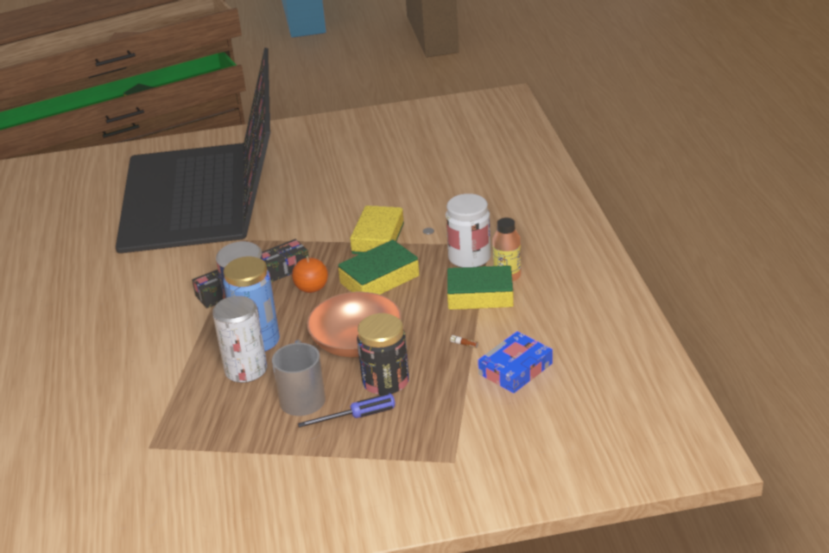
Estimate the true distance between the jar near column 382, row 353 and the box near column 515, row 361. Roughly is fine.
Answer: ~0.2 metres
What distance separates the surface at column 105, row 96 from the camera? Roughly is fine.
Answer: ~3.6 metres
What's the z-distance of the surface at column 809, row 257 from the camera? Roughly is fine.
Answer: ~3.1 metres
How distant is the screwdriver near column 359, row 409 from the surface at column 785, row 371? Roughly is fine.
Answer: ~1.3 metres
